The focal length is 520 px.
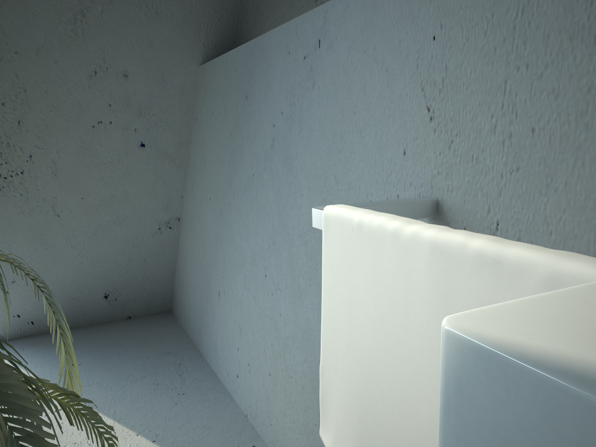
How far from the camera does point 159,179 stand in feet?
7.26

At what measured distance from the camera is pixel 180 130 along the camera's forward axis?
2.07m

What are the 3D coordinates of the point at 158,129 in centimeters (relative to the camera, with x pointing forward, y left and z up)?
(203, 55, 37)

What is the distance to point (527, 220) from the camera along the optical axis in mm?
644

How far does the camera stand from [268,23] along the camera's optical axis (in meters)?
1.60

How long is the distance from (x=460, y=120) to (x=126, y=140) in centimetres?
158

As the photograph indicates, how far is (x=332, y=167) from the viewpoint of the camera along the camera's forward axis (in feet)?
3.54

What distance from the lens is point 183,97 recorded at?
77.6 inches

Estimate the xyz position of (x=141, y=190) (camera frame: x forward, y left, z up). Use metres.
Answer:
(2.22, 0.67, 0.14)

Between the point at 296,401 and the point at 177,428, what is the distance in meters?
0.59

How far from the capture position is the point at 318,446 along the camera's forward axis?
50.4 inches

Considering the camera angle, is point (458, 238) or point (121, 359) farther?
point (121, 359)

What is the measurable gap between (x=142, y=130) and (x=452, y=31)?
60.0 inches

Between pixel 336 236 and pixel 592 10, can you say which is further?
pixel 336 236

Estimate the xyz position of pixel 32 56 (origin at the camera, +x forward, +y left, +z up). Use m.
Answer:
(1.66, 0.85, 0.54)

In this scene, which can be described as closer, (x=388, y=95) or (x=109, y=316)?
(x=388, y=95)

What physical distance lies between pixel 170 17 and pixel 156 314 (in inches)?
67.1

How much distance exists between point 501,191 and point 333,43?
51 centimetres

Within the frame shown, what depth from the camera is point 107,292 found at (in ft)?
8.56

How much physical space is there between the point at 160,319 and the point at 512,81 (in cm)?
248

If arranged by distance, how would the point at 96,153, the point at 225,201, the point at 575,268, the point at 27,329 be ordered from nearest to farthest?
the point at 575,268
the point at 225,201
the point at 96,153
the point at 27,329

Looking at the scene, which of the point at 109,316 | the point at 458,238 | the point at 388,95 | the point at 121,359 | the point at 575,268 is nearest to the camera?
the point at 575,268

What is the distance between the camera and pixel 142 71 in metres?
1.83
